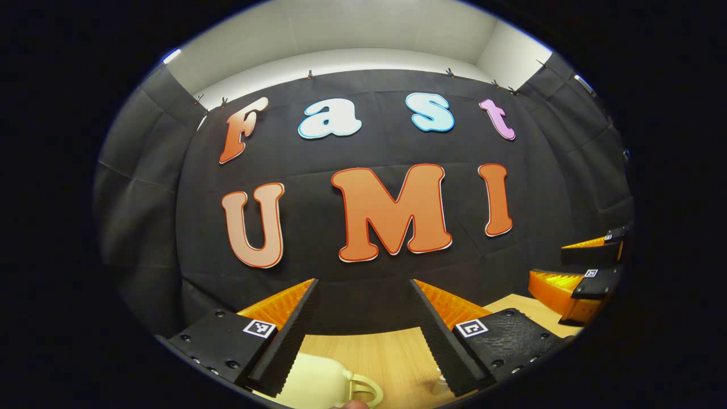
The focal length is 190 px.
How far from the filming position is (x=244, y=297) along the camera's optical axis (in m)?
0.569

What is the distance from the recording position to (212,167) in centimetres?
63.2

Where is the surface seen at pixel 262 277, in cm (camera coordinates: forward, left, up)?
(57.9, 38.9, -30.7)

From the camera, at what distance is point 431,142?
2.049 feet

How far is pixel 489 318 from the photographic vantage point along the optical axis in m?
0.061

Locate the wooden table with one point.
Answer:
[386, 355]

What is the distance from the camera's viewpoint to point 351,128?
25.12 inches

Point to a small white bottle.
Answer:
(440, 383)

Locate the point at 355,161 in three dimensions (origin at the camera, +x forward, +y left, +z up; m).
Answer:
(0.618, 0.026, 0.186)

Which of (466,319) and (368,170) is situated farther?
(368,170)

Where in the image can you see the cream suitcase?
(318, 386)

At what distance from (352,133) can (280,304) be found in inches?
26.02

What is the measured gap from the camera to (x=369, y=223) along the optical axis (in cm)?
59.5

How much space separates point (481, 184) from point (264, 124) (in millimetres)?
960

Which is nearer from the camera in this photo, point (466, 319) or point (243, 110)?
point (466, 319)

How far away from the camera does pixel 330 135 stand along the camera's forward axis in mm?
632

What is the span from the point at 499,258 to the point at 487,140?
0.586 m

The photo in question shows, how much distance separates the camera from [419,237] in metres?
0.589

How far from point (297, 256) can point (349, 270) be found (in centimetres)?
18.8
